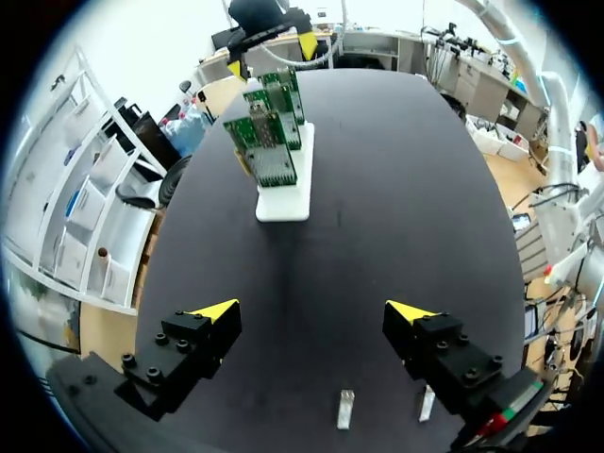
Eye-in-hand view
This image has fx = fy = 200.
Report the depth value at the stand near [282, 197]. (Unit: cm)
28.8
Which of the spot at pixel [190, 121] and the spot at pixel [261, 273] is at the front, depth-wise?
spot at pixel [261, 273]
Is the separation between the spot at pixel [212, 129] and the camera under 68 centimeters?
yes
Range to the spot at pixel [172, 113] (cm)?
159.0
Could you check if the spot at pixel [327, 110] is closer to the camera than 30 centimeters?
no
Camera distance of the spot at pixel [222, 381] (cm)?
18.7
What depth does the camera see the spot at pixel [426, 140] at (cm)?
32.7
